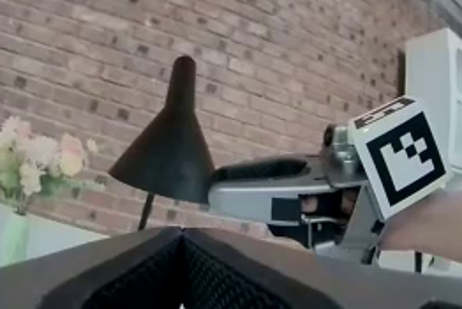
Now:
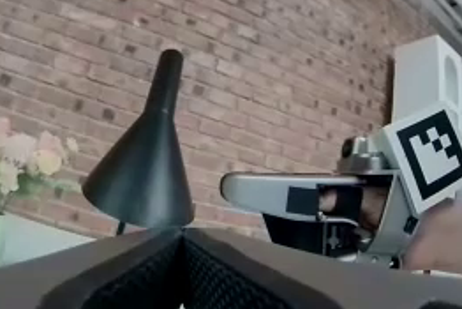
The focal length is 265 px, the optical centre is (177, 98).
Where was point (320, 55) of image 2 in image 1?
[330, 51]
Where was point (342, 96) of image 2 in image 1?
[354, 91]
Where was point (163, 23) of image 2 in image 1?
[174, 23]
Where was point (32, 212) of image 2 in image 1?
[51, 212]
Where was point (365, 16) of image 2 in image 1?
[375, 10]
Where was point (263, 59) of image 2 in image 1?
[275, 55]
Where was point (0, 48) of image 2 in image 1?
[14, 51]
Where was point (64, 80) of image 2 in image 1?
[78, 81]
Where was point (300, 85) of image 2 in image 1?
[312, 81]
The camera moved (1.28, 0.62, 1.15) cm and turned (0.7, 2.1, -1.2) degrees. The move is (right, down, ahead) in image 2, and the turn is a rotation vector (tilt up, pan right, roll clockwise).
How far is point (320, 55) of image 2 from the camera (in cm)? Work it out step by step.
Same point in image 1: (330, 51)
Lens distortion: too large to triangulate
Estimated depth ≈ 115.0 cm
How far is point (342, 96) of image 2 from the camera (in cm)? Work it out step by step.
Same point in image 1: (354, 91)
Lens distortion: too large to triangulate
Estimated depth ≈ 116.2 cm
